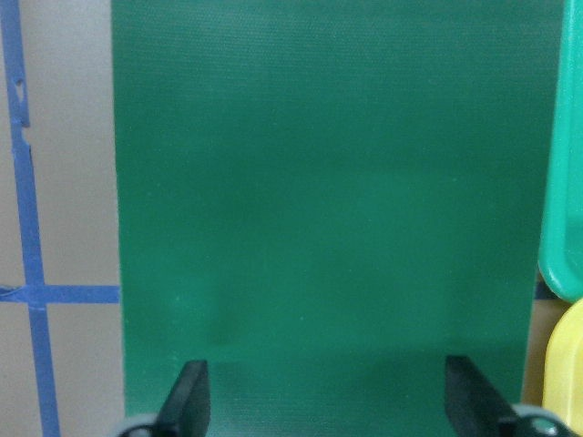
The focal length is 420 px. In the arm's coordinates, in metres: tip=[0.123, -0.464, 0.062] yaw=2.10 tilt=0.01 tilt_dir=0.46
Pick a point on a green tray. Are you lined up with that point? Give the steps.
Green tray: at (561, 240)
Where the gripper would land: (325, 373)
Gap right in the image ≈ 0.114 m
Gap up in the image ≈ 0.043 m
Image right, in the arm's axes = (cos(yaw), sin(yaw)) = (cos(2.10), sin(2.10)) = (-0.505, 0.863)
Image up, in the arm's axes = (-sin(yaw), cos(yaw)) = (-0.863, -0.505)
Move = gap right × image right + gap up × image up = 0.114 × (-0.505, 0.863) + 0.043 × (-0.863, -0.505) = (-0.095, 0.077) m
Goal = tip + move = (0.123, -0.464) + (-0.095, 0.077) = (0.028, -0.387) m
Length of the move = √((-0.095)² + 0.077²) = 0.122 m
Lined up (within 0.02 m)? 0.122 ≥ 0.02, so no
